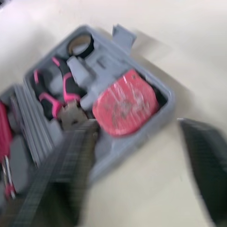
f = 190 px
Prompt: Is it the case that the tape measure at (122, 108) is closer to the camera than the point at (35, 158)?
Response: yes

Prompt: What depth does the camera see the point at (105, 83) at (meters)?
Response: approximately 0.197 meters

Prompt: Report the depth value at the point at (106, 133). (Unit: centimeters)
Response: approximately 17.4 centimeters

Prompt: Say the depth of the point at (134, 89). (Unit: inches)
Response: approximately 6.6 inches

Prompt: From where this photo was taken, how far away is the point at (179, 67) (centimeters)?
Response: approximately 17.8 centimeters

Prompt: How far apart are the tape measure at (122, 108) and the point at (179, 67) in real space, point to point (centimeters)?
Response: approximately 7.1 centimeters

